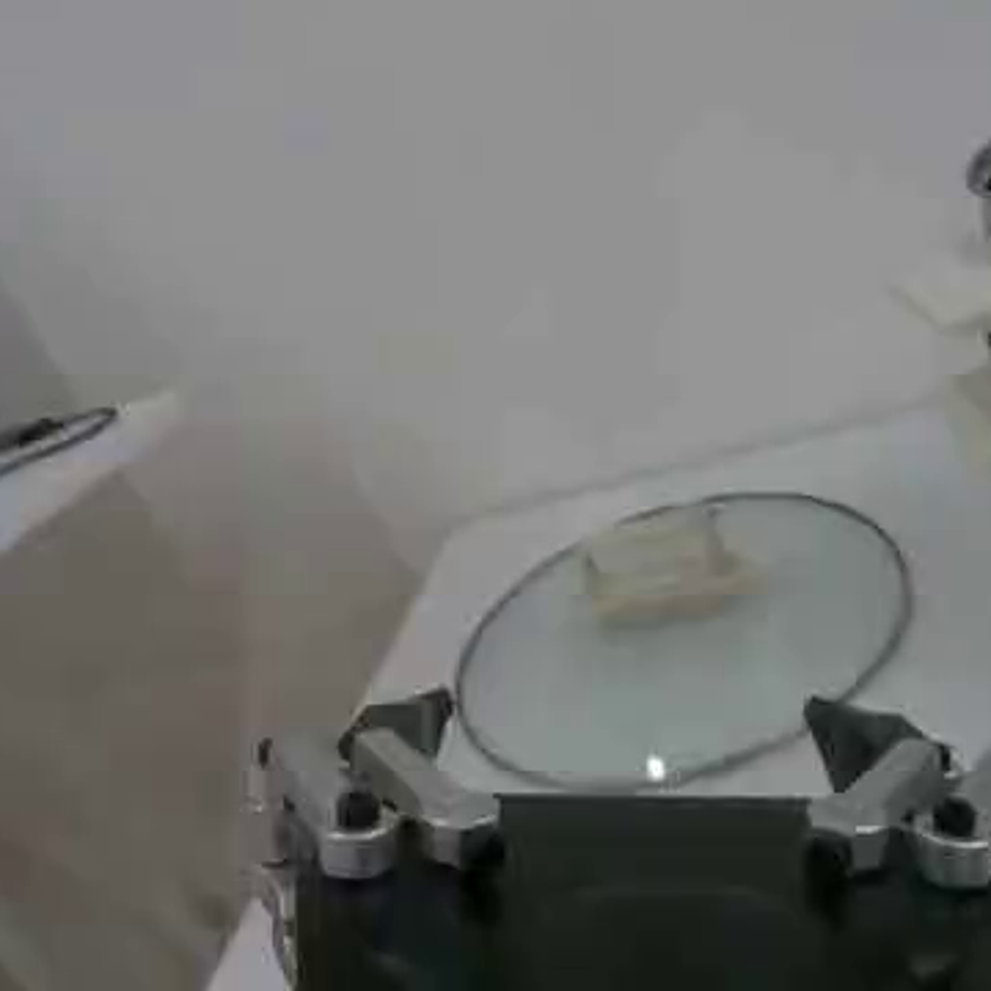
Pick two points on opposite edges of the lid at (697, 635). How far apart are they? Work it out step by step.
Actual span ≈ 28.4 cm
Opposite edges: (471, 741), (893, 544)
Apparent span = √((893 − 471)² + (741 − 544)²) = 466 px
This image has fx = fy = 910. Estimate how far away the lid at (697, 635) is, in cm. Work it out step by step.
Distance = focal length × actual span ÷ apparent span = 910 × 28.4 ÷ 466 = 55.5 cm
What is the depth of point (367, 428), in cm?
81.9
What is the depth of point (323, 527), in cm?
87.9
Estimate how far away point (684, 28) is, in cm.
63.0
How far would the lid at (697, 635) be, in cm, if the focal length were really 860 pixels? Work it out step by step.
Distance = focal length × actual span ÷ apparent span = 860 × 28.4 ÷ 466 = 52.4 cm
